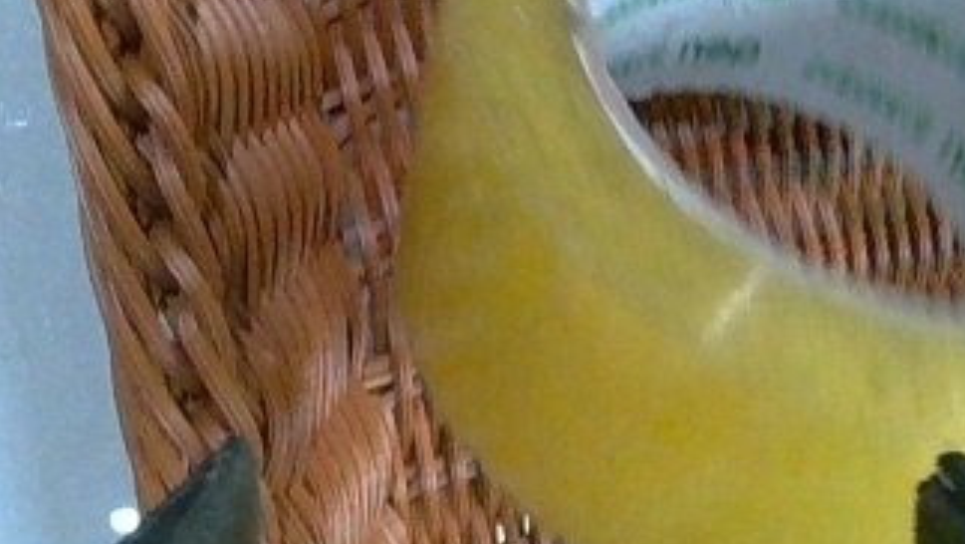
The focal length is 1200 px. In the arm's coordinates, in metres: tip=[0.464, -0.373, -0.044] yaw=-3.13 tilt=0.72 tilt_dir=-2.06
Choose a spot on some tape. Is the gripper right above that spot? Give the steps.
Tape: pixel (861, 315)
Going straight down, the gripper lands at: (330, 431)
Gap right in the picture ~ 0.034 m
Gap up in the picture ~ 0.016 m
Picture right, in the arm's axes = (cos(yaw), sin(yaw)) = (cos(-3.13), sin(-3.13)) = (-1.000, -0.012)
Picture up, in the arm's axes = (-sin(yaw), cos(yaw)) = (0.012, -1.000)
Move = gap right * picture right + gap up * picture up = 0.034 * (-1.000, -0.012) + 0.016 * (0.012, -1.000) = (-0.034, -0.016) m
Target = tip + move = (0.464, -0.373) + (-0.034, -0.016) = (0.430, -0.389) m
Distance to move = sqrt((-0.034)**2 + (-0.016)**2) = 0.038 m
Lined up (within 0.02 m)? 0.038 >= 0.02, so no
